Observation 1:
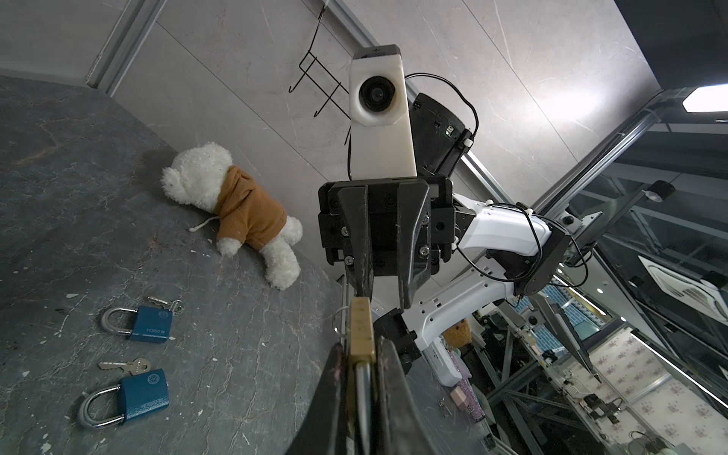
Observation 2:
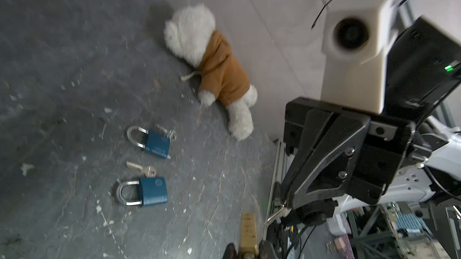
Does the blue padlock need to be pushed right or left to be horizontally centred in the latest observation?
right
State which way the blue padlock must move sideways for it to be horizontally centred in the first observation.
right
